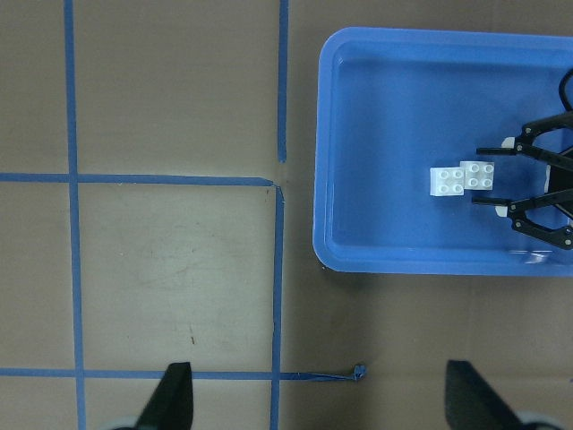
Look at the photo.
**Question:** Determine the lateral and vertical displacement of the end effector required to align it with the blue tray seen at column 410, row 98 in the tool frame.
(A) left by 5 inches / down by 6 inches
(B) left by 5 inches / up by 6 inches
(C) right by 5 inches / up by 6 inches
(D) right by 5 inches / down by 6 inches
**Answer:** C

**Question:** tcp to the blue tray seen at column 410, row 98 along the approach axis, how far
(A) 28 inches
(B) 13 inches
**Answer:** B

